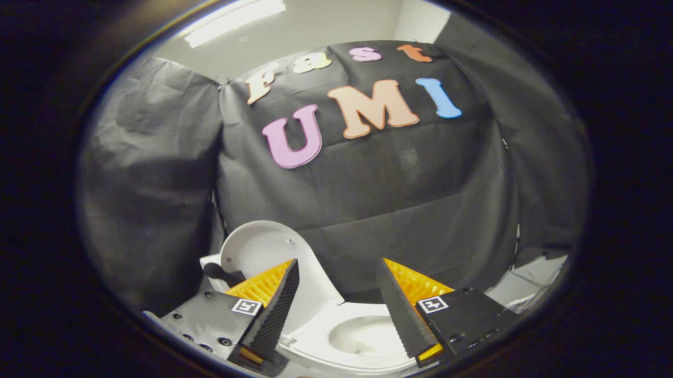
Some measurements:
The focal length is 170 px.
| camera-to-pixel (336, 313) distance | 37.3 centimeters |
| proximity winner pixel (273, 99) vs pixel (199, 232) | pixel (199, 232) |
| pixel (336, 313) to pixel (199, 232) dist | 62.0 centimeters |
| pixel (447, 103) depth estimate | 57.0 centimeters |
